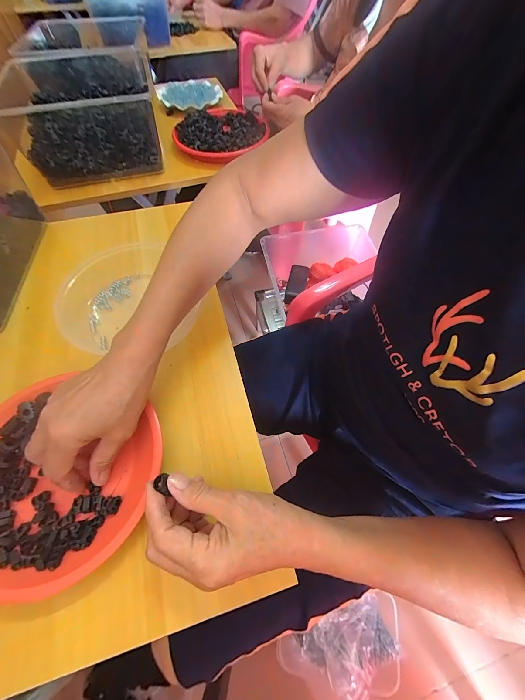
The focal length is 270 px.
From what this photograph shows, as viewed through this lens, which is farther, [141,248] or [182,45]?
[182,45]

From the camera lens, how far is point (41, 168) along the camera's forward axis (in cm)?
56.5

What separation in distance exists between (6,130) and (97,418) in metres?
0.66

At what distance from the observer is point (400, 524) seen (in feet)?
0.86

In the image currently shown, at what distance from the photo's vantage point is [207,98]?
2.521ft

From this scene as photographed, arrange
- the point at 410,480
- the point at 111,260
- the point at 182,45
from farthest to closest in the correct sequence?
the point at 182,45, the point at 111,260, the point at 410,480

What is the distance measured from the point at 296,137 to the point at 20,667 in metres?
0.50

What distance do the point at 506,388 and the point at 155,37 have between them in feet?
5.80

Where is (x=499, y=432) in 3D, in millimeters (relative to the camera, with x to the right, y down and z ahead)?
(166, 58, 188)

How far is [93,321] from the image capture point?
36.9cm

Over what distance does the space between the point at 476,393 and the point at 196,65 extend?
1.67 meters

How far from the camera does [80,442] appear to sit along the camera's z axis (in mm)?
230

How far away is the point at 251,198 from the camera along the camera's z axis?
286 millimetres

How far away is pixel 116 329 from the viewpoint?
37.0 centimetres

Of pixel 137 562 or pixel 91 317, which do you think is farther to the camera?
pixel 91 317

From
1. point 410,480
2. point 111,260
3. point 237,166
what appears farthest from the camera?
point 111,260

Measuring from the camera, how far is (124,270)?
0.41 meters

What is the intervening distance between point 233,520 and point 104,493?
149 millimetres

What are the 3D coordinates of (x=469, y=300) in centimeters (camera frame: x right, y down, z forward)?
(15.4, -3.7, 20.1)

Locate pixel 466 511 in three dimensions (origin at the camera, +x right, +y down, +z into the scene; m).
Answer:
(0.245, 0.193, 0.324)

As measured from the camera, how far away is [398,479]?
0.35 m

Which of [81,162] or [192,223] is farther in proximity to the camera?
[81,162]

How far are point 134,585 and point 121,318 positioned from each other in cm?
30.0
